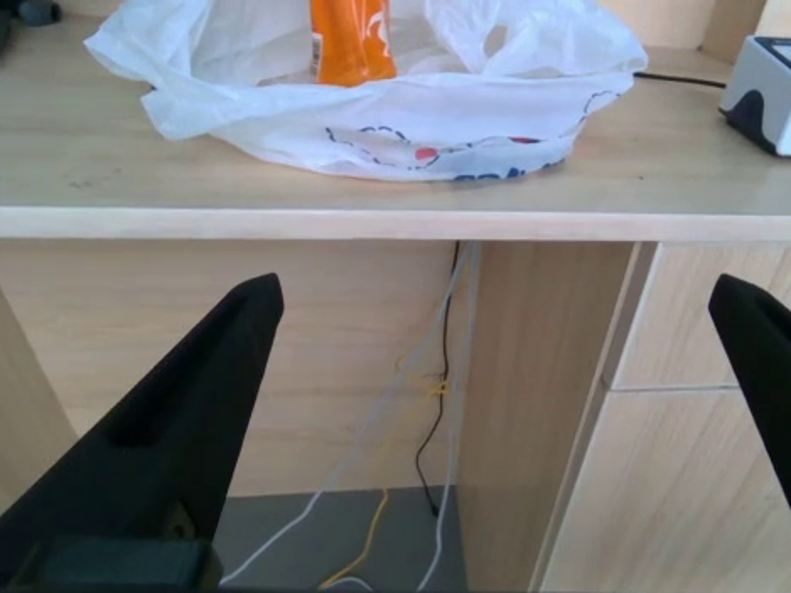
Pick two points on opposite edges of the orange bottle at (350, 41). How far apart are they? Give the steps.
Real size ≈ 5.6 cm
Edges: (313, 43), (387, 41)
Size in pixels = √((387 − 313)² + (43 − 41)²) = 74 px
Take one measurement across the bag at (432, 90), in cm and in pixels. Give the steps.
Real size ≈ 28.6 cm
Edges: (154, 90), (626, 90)
Size in pixels = 626 − 154 = 472 px
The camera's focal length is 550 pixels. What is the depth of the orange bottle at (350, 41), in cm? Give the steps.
Depth = focal length × real size ÷ size in pixels = 550 × 5.6 ÷ 74 = 41.6 cm
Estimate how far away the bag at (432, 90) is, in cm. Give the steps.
Depth = focal length × real size ÷ size in pixels = 550 × 28.6 ÷ 472 = 33.3 cm
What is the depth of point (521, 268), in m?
0.614
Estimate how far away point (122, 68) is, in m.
0.301
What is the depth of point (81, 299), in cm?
86.5
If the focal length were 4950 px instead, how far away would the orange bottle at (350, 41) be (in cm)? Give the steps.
Depth = focal length × real size ÷ size in pixels = 4950 × 5.6 ÷ 74 = 374.6 cm
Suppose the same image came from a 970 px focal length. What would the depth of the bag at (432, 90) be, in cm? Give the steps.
Depth = focal length × real size ÷ size in pixels = 970 × 28.6 ÷ 472 = 58.8 cm
